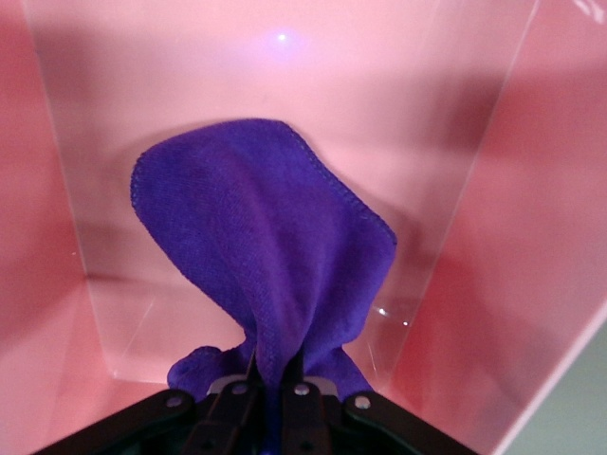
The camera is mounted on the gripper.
Point to a pink bin, then give the depth in inches. Answer in JSON.

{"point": [531, 238], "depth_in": 6}

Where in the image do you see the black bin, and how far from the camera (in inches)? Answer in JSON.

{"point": null, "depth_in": null}

please estimate depth for the cloth at (266, 247)
Use inches. Roughly is fine. Answer in JSON.

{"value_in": 5}

